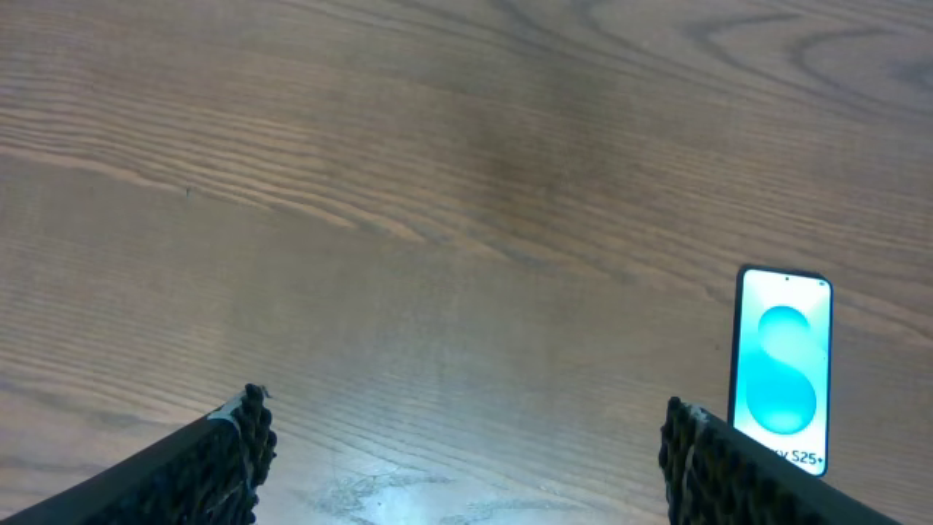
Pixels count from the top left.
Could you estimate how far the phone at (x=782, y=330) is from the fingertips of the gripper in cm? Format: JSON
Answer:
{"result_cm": 38.2}
